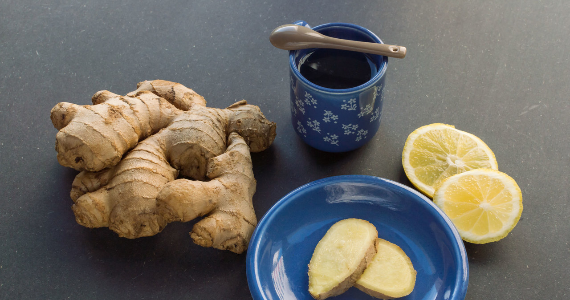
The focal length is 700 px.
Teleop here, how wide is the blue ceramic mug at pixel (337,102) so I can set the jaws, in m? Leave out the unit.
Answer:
0.065
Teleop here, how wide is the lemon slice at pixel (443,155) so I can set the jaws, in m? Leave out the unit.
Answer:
0.065
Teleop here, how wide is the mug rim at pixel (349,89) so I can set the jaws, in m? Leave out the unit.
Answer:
0.065
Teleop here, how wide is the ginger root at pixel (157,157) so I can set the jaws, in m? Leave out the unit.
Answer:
0.108
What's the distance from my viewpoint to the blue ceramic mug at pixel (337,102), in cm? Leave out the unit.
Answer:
47.5
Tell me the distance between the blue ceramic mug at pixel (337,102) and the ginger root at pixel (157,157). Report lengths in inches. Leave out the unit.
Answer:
5.2
